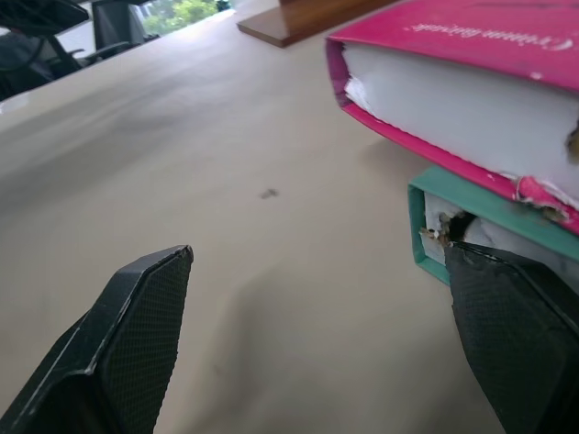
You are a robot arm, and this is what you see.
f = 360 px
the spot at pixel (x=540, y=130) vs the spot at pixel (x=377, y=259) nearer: spot at pixel (x=540, y=130)
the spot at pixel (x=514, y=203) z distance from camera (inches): 3.4
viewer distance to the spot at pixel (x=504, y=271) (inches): 2.9
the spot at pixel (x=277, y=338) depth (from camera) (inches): 4.1
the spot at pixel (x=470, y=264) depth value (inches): 3.4
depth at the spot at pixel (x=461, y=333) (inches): 3.5
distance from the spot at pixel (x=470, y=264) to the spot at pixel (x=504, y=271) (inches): 0.5
